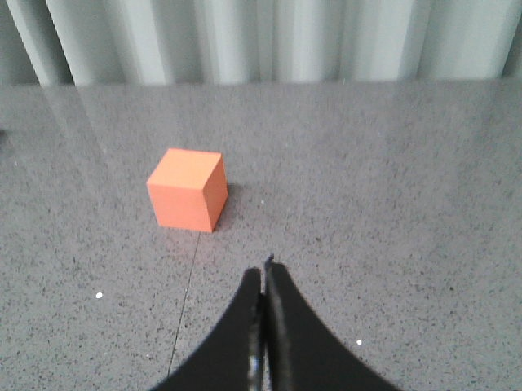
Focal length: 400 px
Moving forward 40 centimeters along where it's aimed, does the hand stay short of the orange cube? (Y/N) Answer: N
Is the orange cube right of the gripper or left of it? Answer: left
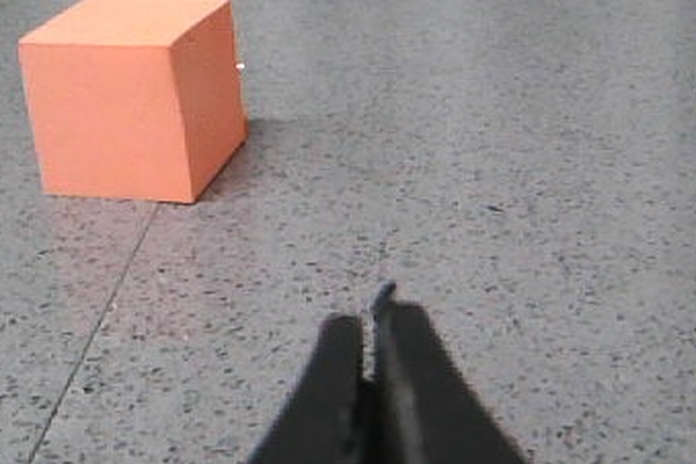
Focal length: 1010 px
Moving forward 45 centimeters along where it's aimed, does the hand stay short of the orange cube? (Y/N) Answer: N
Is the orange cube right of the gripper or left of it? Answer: left
